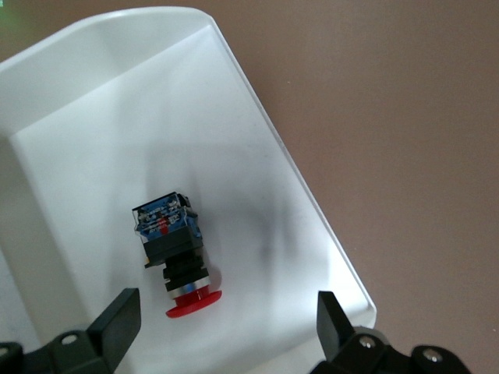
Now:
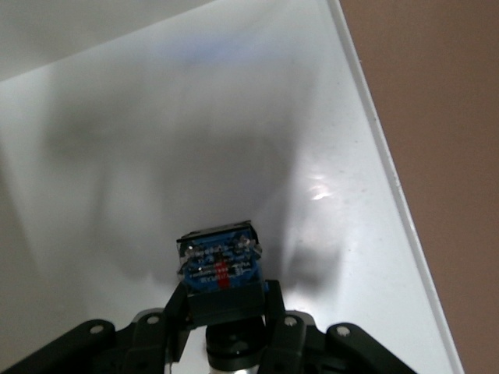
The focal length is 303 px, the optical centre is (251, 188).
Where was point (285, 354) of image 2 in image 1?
on the gripper
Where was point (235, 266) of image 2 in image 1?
[169, 218]
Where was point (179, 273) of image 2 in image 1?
[136, 230]
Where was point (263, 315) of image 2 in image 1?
[193, 250]
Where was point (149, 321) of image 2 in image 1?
on the gripper
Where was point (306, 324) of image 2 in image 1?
on the gripper
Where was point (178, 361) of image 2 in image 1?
on the gripper
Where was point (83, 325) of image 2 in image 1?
on the gripper
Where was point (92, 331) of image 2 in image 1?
on the gripper
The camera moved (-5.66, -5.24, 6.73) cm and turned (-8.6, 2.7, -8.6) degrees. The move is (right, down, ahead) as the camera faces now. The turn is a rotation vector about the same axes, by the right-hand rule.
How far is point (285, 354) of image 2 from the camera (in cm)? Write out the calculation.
In image 1: it moves with the camera, so can't triangulate
Estimated depth ≈ 9.2 cm
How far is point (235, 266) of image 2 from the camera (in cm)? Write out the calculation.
In image 1: (169, 218)
Lens distortion: small
With the camera's turn undone = (169, 218) rotated by (8.6, -2.7, 8.6) degrees = (153, 159)
Parallax in y = 159 - 266 = -107 px
Pixels from centre = 159 - 188 = -29 px
Depth = (focal length * move down - pixels from centre * move ahead) / parallax = (303 * (-5.24) - (-29) * 6.73) / (-107) = (-1587.72 - (-195.17)) / (-107) = -1392.55 / (-107) = 13.0 cm
